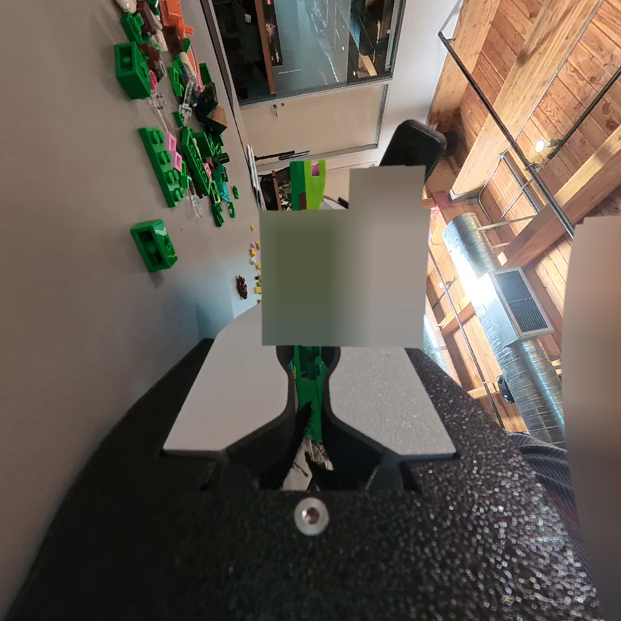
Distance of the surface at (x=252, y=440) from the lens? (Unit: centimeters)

6.6 centimeters.

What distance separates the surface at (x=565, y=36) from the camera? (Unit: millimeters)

2459 millimeters.

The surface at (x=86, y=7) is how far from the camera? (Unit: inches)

3.9 inches.

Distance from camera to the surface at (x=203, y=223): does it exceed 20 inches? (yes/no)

No.

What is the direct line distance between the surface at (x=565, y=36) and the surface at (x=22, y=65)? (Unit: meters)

3.918 meters.

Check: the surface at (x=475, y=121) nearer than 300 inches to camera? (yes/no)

Yes.

